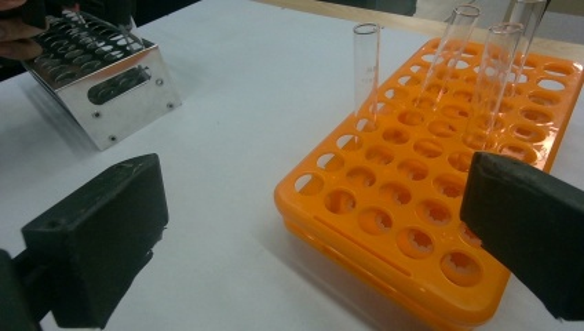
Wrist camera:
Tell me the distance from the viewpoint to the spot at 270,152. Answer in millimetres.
279 millimetres
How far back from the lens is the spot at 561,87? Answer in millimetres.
227 millimetres
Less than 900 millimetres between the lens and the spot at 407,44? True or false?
true
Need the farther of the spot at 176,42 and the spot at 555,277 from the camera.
the spot at 176,42
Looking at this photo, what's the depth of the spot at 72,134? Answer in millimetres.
338 millimetres
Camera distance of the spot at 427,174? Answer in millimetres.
178 millimetres
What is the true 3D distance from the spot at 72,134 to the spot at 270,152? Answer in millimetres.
238 millimetres
